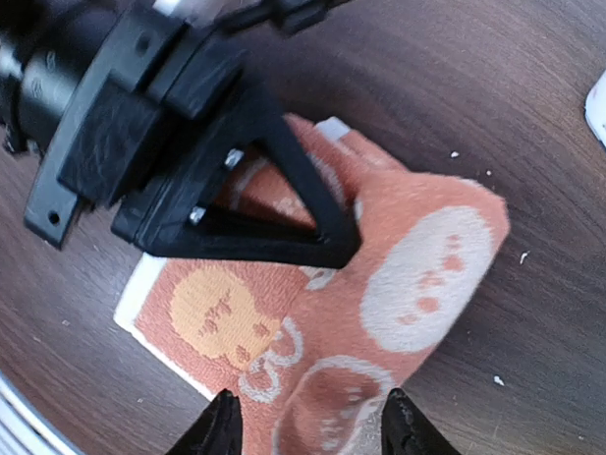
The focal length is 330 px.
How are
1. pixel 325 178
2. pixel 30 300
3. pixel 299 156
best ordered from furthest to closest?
pixel 30 300, pixel 325 178, pixel 299 156

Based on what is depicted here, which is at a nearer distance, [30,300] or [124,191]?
[124,191]

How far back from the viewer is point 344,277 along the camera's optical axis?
12.4 cm

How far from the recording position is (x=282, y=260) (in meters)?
0.12

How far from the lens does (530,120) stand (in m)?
0.16

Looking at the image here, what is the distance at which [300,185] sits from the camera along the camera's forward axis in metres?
0.11

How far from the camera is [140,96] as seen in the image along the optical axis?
6.3 cm

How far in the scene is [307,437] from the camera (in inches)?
4.01

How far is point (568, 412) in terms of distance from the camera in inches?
5.54

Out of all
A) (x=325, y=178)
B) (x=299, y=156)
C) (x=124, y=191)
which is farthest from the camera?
(x=325, y=178)

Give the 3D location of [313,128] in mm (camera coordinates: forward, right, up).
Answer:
(141, 5, 43)

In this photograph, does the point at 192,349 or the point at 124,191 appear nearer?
the point at 124,191

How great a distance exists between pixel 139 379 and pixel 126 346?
0.02 metres

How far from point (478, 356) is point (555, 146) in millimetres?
129

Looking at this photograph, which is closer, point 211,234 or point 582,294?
point 211,234

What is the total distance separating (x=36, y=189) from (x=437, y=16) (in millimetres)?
215

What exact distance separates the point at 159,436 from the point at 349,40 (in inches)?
9.78

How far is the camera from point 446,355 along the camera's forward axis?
149 millimetres

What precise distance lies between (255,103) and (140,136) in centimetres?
3.8

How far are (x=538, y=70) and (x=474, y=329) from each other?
16.4cm

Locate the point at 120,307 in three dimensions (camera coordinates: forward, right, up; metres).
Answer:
(0.146, -0.091, -0.039)

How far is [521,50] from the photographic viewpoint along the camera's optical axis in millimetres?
160

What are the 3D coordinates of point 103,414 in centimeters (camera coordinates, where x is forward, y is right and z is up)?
(15.5, -12.1, -11.3)
